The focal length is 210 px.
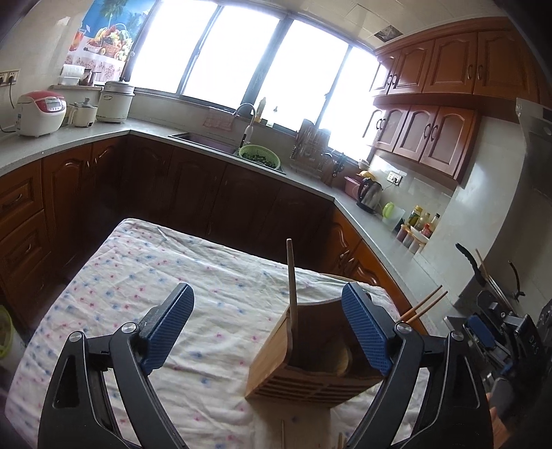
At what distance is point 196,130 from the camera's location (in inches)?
62.79

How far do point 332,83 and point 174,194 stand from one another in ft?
5.58

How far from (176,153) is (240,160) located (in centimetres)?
40.1

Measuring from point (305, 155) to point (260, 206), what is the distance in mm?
591

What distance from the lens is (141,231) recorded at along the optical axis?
1.400 feet

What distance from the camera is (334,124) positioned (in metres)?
1.80

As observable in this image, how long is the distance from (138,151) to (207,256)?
110.5 cm

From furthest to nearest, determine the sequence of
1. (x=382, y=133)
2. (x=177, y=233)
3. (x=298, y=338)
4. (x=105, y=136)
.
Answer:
(x=382, y=133), (x=105, y=136), (x=177, y=233), (x=298, y=338)

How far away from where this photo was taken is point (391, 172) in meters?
1.58

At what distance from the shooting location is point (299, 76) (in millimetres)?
1596

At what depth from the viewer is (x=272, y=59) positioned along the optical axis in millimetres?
1507

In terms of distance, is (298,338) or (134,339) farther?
(298,338)

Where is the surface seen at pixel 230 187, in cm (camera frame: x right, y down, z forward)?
(-21.6, -24.3, 128.0)

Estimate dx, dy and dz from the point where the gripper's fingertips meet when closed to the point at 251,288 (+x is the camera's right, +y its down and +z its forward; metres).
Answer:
(-0.028, 0.089, 0.288)

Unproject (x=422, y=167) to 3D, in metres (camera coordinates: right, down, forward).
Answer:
(0.963, -0.362, 1.011)

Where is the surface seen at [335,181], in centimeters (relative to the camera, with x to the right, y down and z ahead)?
(58.8, -38.1, 169.1)

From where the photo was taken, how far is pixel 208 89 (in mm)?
1624

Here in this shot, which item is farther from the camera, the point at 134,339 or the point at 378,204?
the point at 378,204

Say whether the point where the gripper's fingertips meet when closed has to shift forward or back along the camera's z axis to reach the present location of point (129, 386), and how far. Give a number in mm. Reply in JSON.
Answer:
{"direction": "back", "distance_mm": 90}

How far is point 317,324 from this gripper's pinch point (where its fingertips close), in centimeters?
12.9

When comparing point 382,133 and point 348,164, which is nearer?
point 382,133

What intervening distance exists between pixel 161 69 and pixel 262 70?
0.98 meters

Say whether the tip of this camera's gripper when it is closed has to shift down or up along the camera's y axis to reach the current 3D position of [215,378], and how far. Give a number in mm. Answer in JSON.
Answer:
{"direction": "down", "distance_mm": 169}

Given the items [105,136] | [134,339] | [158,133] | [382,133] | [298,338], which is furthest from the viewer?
[382,133]

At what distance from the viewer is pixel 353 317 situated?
0.316ft

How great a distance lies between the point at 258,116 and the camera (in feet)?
5.15

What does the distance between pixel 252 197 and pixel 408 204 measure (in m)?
1.12
